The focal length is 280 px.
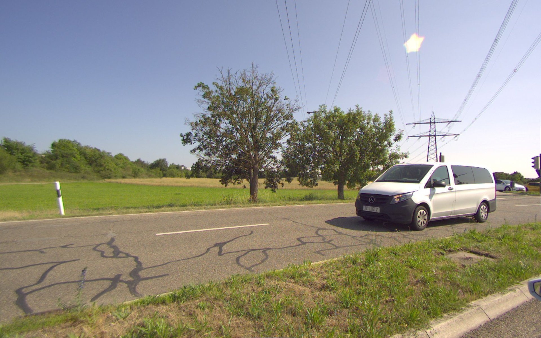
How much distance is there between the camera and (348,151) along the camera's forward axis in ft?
52.9

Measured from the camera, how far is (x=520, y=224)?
737cm

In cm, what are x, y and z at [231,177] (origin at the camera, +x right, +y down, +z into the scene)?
(-255, 36, 1727)

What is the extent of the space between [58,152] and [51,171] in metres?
8.40

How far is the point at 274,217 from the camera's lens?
852 cm

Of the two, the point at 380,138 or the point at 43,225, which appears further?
the point at 380,138

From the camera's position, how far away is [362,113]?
17.1 meters

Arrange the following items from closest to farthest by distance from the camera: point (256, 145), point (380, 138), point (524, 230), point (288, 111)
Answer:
1. point (524, 230)
2. point (256, 145)
3. point (288, 111)
4. point (380, 138)

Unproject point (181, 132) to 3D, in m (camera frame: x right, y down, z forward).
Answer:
(-5.08, -2.06, 15.41)

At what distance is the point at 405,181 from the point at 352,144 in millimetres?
8127

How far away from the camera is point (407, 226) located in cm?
752

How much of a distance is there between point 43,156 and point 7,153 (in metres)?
16.1

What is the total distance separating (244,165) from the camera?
51.5 feet

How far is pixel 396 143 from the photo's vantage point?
57.4 feet

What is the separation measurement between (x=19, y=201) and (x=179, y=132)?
1090cm

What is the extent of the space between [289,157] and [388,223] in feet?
37.8

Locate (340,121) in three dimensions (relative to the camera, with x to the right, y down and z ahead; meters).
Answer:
(4.00, -2.79, 16.23)

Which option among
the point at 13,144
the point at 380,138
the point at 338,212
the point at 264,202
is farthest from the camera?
the point at 13,144

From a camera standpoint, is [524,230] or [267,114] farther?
[267,114]

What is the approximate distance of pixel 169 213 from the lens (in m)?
8.96

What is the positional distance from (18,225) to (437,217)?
11.3m

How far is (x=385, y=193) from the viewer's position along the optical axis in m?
8.14

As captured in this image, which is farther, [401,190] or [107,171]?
[107,171]
